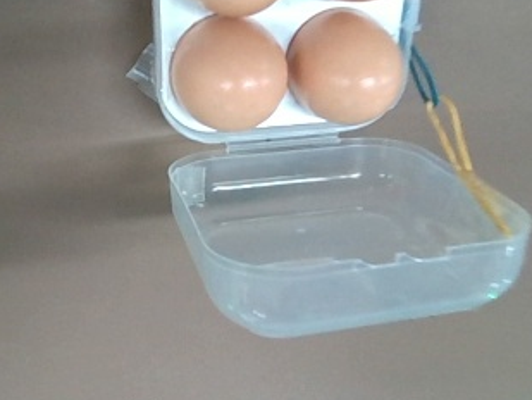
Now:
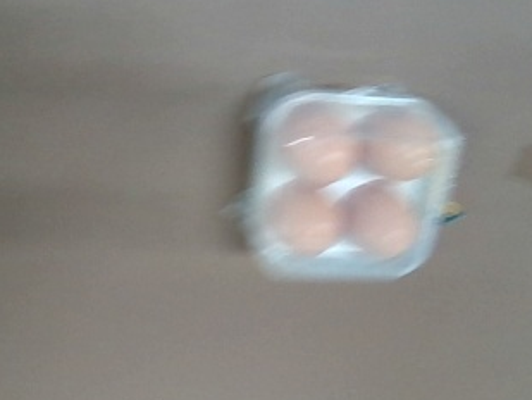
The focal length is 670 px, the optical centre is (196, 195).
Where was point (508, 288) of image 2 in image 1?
out of view
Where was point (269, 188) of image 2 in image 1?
[174, 35]
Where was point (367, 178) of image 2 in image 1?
[322, 3]
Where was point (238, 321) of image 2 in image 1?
[170, 235]
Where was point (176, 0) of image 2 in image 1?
out of view
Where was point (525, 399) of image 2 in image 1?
out of view
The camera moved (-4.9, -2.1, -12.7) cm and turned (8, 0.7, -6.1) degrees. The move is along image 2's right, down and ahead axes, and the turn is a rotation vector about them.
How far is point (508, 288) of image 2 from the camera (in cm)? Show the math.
In image 1: out of view, so can't triangulate
Estimated depth ~ 47.6 cm
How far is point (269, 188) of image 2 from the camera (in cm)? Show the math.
In image 1: (174, 35)
Lens distortion: small
Corrected for the turn = (174, 35) rotated by (-8, -0.7, 6.1) degrees = (178, 129)
Parallax in x = 178 - 269 = -91 px
Pixels from centre = 178 - 196 = -18 px
Depth = (focal length * move right - pixels from centre * move ahead) / parallax = (670 * (-4.9) - (-18) * (-12.7)) / (-91) = (-3283 - 228.6) / (-91) = -3511.6 / (-91) = 38.6 cm
